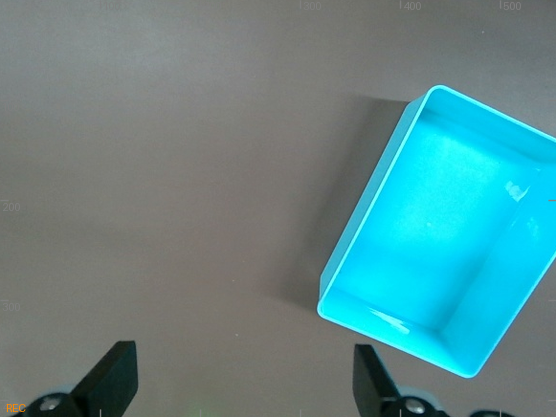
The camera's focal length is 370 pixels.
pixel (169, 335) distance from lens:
0.61 meters
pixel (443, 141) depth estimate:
0.54 meters
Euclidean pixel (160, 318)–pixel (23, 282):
0.24 meters
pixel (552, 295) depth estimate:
0.58 meters
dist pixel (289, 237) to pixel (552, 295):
0.42 meters
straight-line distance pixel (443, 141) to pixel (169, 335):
0.53 meters
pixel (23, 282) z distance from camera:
0.60 meters
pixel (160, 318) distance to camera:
0.61 meters
